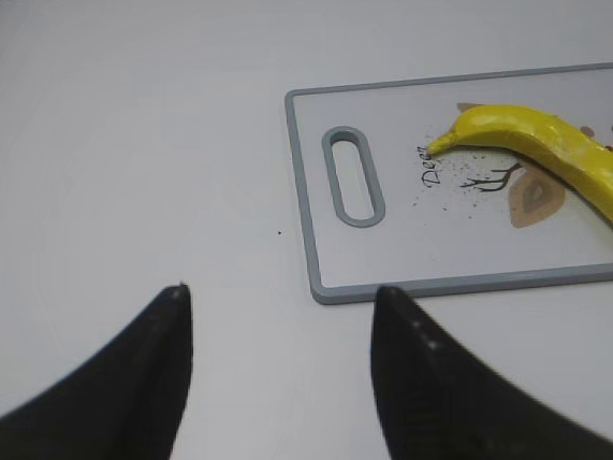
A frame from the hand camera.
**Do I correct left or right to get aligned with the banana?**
right

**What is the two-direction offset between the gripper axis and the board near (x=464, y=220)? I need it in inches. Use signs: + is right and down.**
(5.7, 3.8)

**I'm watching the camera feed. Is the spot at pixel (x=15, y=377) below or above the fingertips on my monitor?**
below

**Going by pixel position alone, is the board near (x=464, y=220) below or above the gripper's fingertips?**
above

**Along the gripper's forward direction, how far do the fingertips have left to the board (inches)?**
10.8

